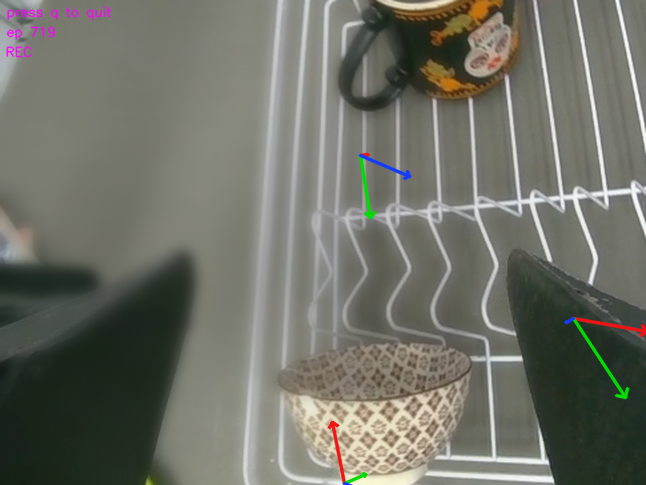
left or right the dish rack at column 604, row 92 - right
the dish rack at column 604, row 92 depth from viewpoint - 16.0 inches
